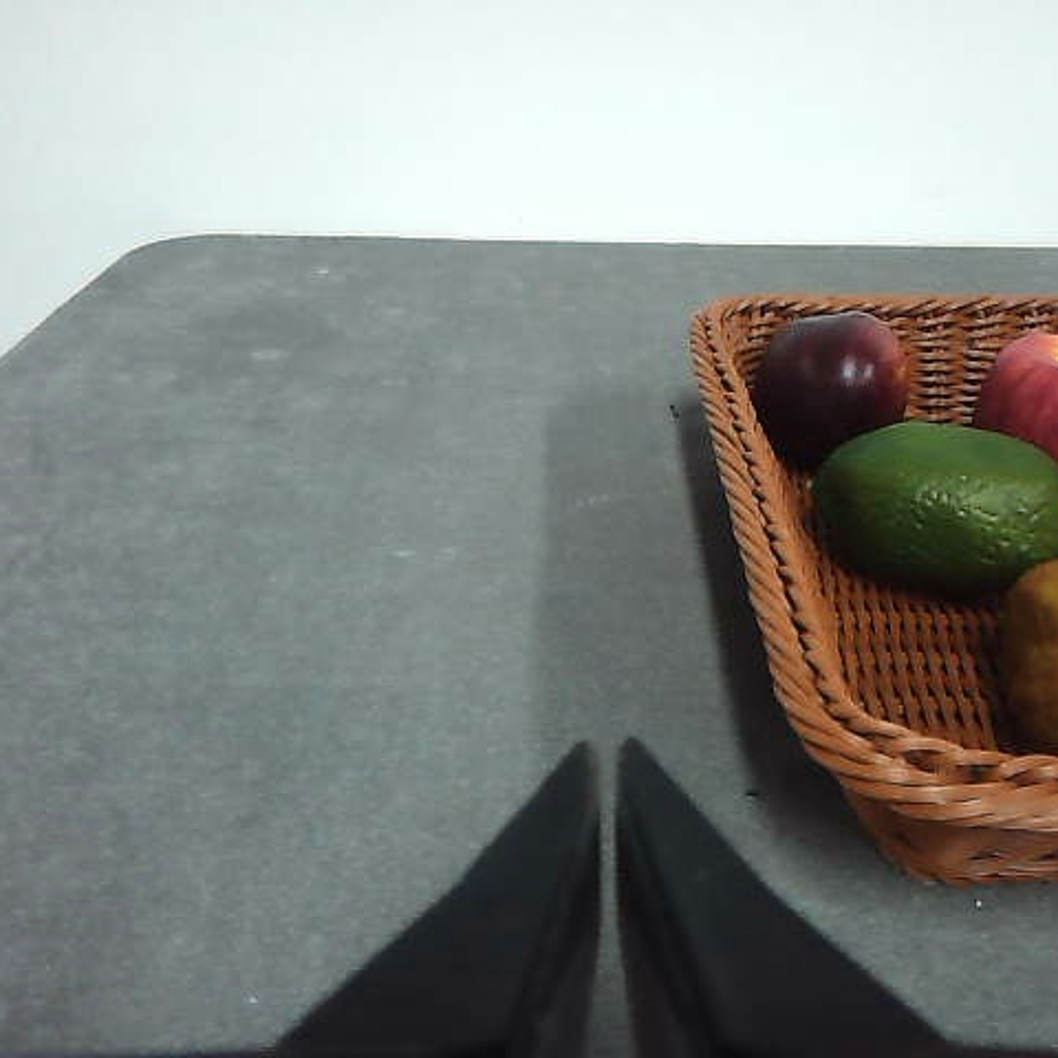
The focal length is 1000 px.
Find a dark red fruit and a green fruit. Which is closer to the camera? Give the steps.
Dark red fruit: pixel (832, 380), depth ≈ 38.5 cm
Green fruit: pixel (946, 503), depth ≈ 31.6 cm
Depths: 31.6 < 38.5
Closer: green fruit
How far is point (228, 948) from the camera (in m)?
0.23
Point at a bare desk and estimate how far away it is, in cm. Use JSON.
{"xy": [285, 618], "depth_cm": 33.5}
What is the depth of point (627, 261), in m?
0.67
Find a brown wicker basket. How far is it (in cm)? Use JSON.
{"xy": [924, 772], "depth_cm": 21.6}
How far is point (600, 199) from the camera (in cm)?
68.2
